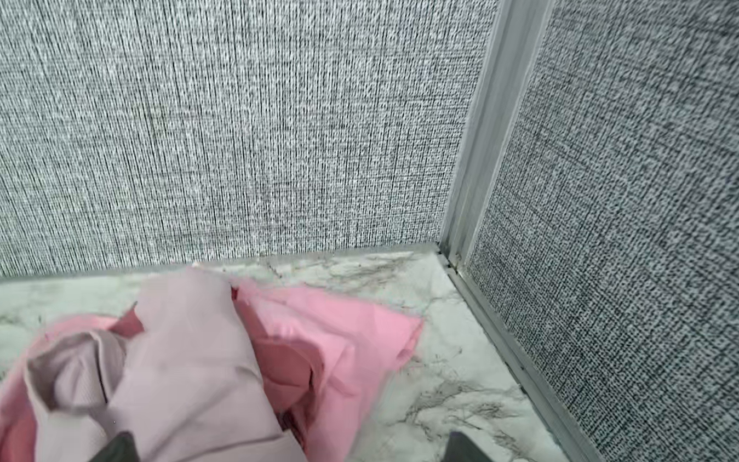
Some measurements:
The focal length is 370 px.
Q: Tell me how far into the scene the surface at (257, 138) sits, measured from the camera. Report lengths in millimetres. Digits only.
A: 443
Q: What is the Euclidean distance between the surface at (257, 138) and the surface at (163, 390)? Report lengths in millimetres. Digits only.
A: 311
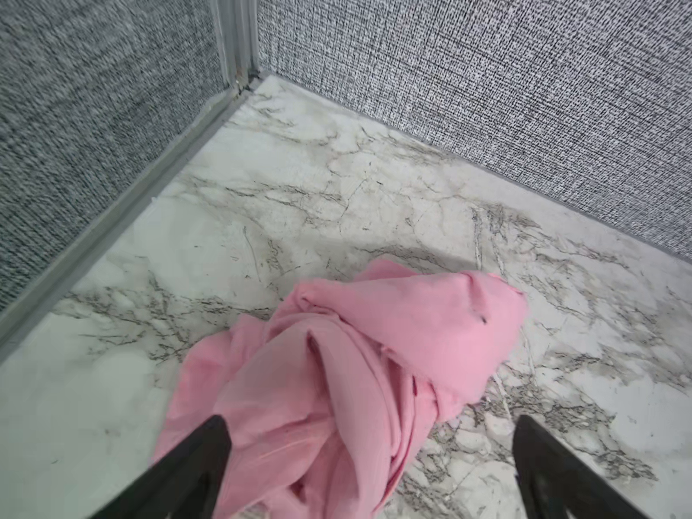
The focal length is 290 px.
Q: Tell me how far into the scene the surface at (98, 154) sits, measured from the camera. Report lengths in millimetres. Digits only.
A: 313
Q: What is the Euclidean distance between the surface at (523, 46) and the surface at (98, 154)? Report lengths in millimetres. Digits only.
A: 487
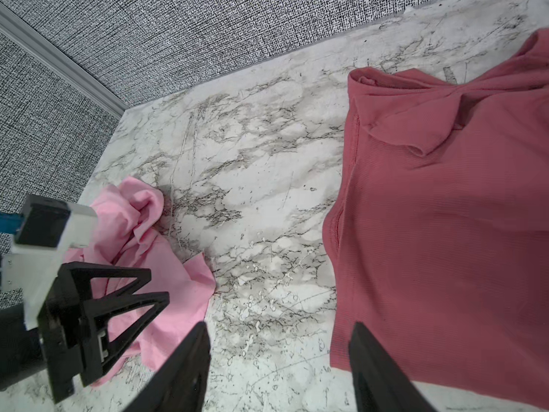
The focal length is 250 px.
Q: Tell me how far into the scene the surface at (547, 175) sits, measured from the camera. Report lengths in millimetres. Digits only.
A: 144
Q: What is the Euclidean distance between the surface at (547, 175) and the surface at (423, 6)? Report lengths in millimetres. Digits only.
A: 351
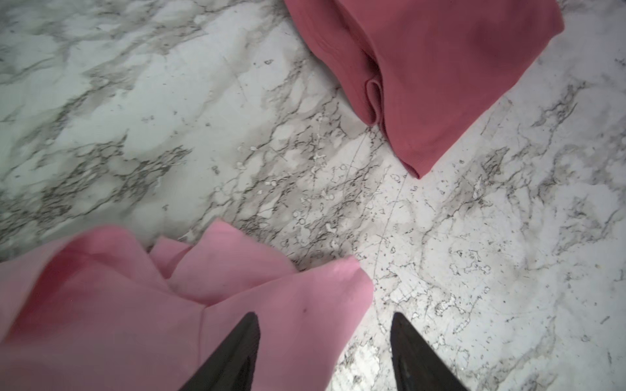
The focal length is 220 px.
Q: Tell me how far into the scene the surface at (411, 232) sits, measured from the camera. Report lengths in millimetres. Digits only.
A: 193
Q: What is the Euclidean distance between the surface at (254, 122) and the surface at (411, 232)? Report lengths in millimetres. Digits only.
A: 170
